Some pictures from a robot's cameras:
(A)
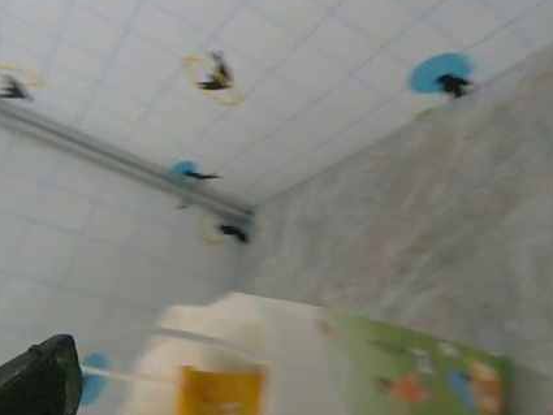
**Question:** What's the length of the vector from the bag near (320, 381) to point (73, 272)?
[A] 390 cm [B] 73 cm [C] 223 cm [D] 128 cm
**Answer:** [B]

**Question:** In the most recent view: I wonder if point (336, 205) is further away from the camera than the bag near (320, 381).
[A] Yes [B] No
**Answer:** [A]

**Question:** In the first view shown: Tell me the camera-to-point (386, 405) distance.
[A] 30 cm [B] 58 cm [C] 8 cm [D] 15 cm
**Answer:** [A]

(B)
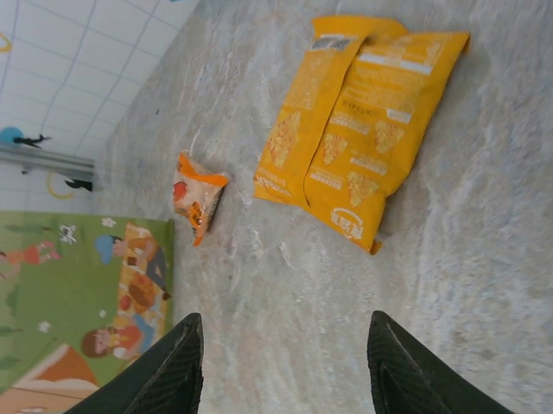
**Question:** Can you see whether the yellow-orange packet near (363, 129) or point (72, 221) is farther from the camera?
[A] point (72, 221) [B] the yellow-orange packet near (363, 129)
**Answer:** [A]

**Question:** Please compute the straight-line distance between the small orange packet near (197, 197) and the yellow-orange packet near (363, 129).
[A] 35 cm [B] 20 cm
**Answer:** [B]

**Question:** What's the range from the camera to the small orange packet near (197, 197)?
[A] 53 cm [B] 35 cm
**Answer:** [B]

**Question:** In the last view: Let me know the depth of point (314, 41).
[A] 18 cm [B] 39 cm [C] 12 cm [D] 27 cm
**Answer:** [D]

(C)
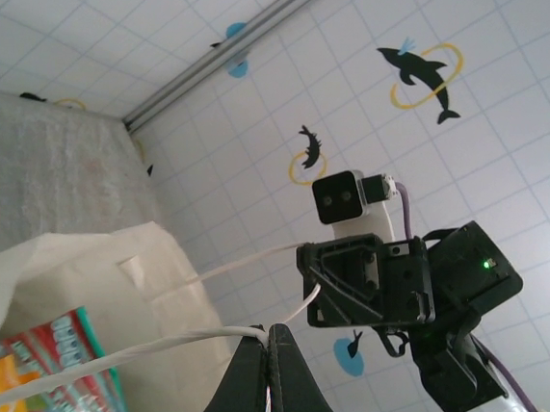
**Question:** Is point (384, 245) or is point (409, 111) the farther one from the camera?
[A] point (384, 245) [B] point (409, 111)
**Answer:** [B]

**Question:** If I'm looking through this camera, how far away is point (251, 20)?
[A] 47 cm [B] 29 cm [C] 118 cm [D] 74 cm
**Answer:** [D]

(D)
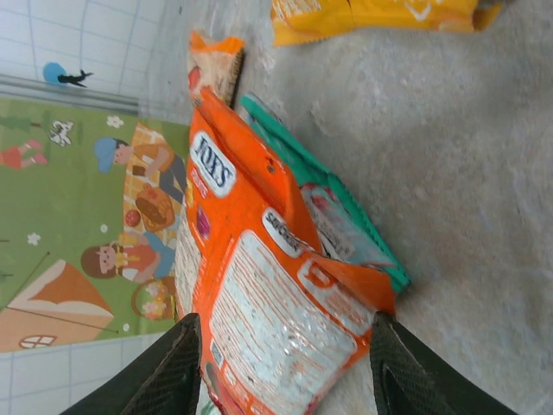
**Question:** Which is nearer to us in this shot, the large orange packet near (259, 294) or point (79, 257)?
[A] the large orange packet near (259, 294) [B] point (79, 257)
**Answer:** [A]

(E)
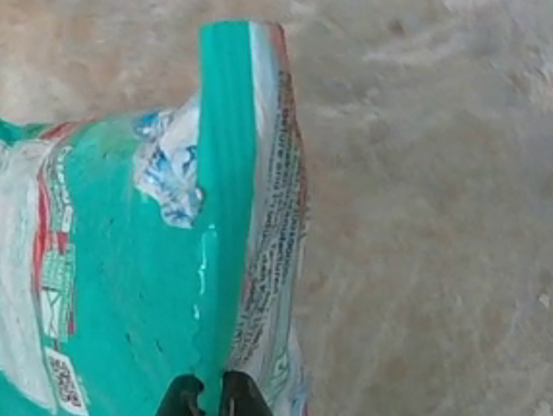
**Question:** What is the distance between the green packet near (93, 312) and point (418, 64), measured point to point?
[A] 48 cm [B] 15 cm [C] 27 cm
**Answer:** [B]

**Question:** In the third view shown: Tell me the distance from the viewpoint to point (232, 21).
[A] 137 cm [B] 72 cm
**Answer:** [B]

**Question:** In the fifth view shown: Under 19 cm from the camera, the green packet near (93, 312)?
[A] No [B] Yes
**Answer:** [B]

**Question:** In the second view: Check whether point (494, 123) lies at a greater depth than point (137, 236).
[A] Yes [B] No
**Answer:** [B]

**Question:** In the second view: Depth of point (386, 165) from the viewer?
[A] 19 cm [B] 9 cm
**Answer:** [A]

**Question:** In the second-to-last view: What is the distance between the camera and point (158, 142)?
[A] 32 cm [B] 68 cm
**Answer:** [A]

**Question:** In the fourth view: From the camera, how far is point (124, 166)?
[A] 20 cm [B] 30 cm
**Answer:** [B]

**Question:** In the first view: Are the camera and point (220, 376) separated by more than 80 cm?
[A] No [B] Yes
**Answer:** [A]

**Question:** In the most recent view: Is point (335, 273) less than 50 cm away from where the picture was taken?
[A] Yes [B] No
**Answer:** [A]

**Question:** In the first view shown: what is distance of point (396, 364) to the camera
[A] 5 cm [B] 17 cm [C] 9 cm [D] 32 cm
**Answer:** [D]

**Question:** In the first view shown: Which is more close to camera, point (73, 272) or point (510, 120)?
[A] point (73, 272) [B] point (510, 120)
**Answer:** [B]

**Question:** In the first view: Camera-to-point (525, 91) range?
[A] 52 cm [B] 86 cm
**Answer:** [A]

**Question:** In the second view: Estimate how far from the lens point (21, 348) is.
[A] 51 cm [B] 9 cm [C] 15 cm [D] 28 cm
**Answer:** [D]

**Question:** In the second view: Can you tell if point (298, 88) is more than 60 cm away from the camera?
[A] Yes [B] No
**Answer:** [B]

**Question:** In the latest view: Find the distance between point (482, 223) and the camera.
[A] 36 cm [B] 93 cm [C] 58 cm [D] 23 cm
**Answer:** [D]

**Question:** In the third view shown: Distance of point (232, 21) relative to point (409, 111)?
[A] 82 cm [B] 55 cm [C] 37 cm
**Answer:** [C]

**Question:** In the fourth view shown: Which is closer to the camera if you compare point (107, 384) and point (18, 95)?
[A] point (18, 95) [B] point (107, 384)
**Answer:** [B]

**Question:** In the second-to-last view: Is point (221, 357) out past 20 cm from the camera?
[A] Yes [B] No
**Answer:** [B]

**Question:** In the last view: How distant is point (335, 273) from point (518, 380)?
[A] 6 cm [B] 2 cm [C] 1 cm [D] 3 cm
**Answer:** [A]

